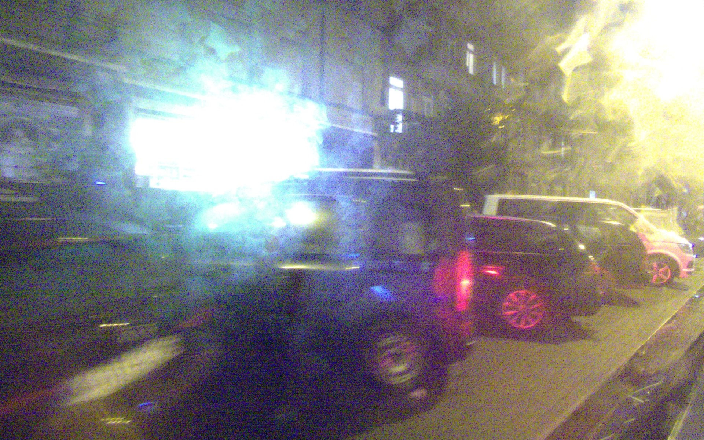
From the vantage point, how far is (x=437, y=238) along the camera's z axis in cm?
302

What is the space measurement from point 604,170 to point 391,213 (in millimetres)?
36367

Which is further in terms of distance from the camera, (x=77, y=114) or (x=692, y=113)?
(x=692, y=113)

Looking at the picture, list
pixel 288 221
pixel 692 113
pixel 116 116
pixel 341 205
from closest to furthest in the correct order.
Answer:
pixel 288 221
pixel 341 205
pixel 116 116
pixel 692 113

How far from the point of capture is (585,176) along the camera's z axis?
31083 mm

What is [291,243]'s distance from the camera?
133 inches

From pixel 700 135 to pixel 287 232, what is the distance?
4001cm

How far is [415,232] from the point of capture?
3.24 metres

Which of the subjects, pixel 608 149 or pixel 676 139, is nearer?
pixel 676 139

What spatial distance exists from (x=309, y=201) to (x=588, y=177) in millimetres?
34686

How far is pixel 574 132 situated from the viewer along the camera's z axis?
30.8 metres

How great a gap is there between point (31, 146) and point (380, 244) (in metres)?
9.31

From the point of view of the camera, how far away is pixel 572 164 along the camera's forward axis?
3102 cm

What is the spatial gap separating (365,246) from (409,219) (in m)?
0.48

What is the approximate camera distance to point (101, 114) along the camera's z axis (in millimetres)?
9232

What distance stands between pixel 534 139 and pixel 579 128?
28.3ft

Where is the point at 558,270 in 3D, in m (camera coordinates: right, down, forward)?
(2.67, 0.67, 4.61)

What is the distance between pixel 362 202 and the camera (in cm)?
319

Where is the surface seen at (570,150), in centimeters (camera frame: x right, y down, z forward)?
(1869, -527, 3049)

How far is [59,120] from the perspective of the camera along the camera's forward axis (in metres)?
14.0

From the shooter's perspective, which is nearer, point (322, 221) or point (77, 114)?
point (322, 221)

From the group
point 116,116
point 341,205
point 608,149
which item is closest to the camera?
point 341,205

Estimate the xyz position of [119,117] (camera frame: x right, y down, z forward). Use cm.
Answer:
(-601, -251, 960)
